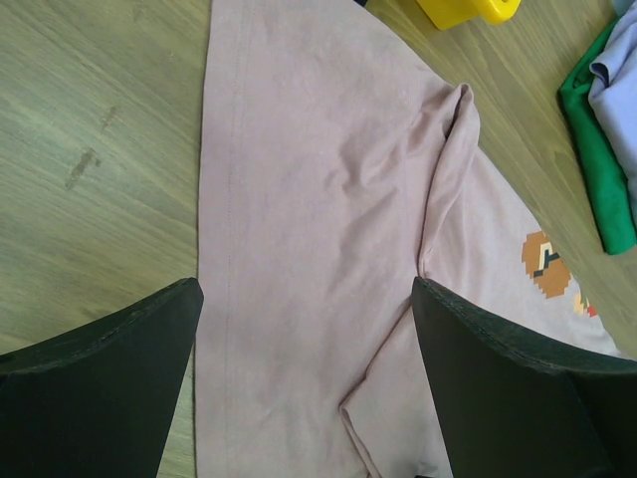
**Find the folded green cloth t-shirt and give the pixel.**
(x=597, y=150)

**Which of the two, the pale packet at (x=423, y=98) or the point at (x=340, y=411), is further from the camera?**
Not in frame.

